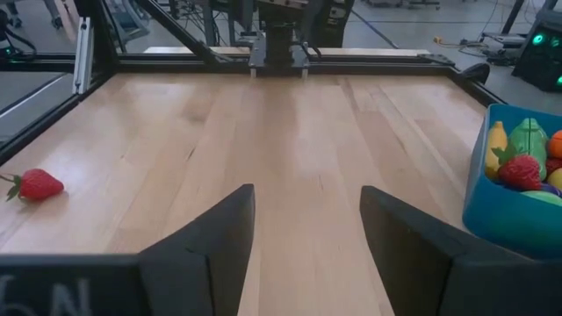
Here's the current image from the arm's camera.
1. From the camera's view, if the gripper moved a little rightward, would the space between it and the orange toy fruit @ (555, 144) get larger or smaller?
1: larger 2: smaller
2
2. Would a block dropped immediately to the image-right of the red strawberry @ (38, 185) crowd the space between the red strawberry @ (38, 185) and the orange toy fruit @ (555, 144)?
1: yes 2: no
1
